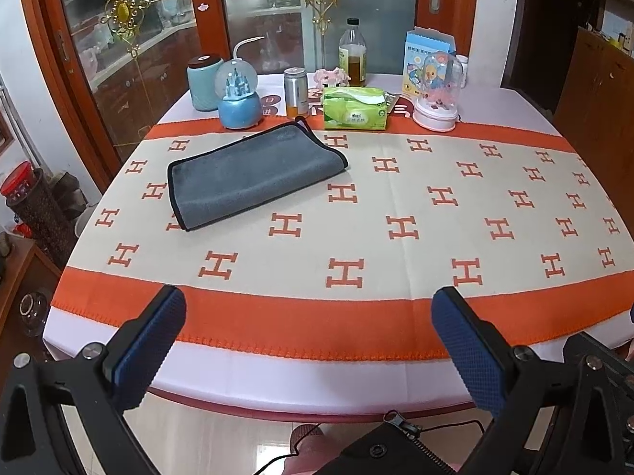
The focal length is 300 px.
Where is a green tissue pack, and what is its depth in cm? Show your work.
Position in the image: (355, 107)
Opposite edges: (322, 106), (388, 109)
Span in the image = √((388 - 322)² + (109 - 106)²) = 66 px
Physical span ≈ 13.5 cm
Depth = focal length × physical span / span in the image = 300 × 13.5 / 66 = 61.4 cm
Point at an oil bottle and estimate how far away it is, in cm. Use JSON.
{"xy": [352, 53], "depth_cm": 69.5}
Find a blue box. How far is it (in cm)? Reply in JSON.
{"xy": [427, 60], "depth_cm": 57.0}
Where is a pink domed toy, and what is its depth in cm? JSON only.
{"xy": [437, 92], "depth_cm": 56.8}
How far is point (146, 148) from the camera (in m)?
0.625
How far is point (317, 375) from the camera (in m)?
0.287
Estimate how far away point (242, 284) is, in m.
0.371
